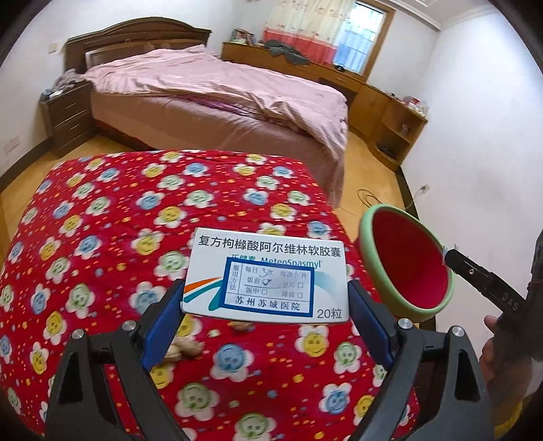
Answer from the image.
> Camera-to-red flowered quilt at 102,237 range? No need to be exact. Don't use digits.
two hundred three millimetres
> Compute the depth of the point at 395,193 in camera coordinates. No need to be exact. Don't use digits.
one thousand eight hundred twenty-two millimetres
> Between the point at 218,51 and the white medicine box at 266,275, what's closest to the camera?
the white medicine box at 266,275
> What depth would a depth sensor at the camera report for the point at 176,110? No need to be exact. Don't use digits.
eight hundred sixty-nine millimetres
> What is the depth value of the point at 264,202? No need to be exact. Don't use digits.
three hundred twenty-two millimetres
> Which has the larger depth value, the point at 371,164 or the point at 168,73?
the point at 371,164
> How far does the camera sit from the point at 312,56? No need to be exact. Don't use digits.
two thousand four hundred eighteen millimetres
